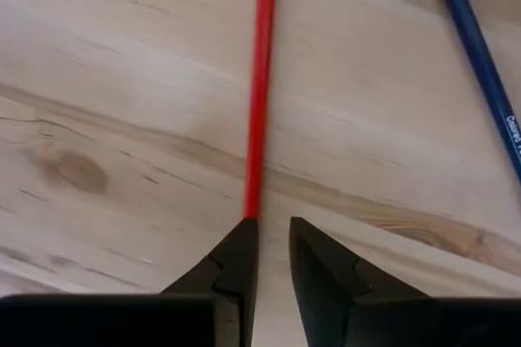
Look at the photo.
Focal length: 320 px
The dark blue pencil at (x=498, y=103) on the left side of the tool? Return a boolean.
false
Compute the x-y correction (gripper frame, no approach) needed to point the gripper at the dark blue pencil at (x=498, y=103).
right by 9.3 cm and up by 4.0 cm
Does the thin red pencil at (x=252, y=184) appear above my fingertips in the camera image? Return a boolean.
true
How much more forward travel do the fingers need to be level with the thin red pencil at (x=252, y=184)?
around 3.9 cm
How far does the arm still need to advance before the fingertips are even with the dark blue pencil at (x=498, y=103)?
around 3.7 cm
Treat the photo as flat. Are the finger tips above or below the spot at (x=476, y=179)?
below
